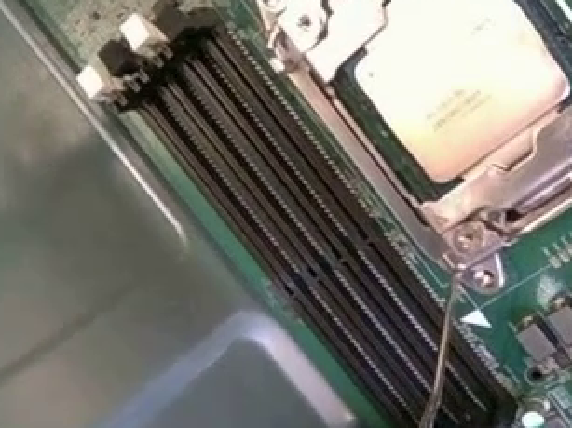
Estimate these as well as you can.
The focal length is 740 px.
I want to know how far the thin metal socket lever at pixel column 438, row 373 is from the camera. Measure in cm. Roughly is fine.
About 21cm from the camera.

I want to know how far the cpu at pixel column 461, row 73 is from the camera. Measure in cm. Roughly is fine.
About 18cm from the camera.

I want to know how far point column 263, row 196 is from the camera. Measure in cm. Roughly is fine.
About 22cm from the camera.

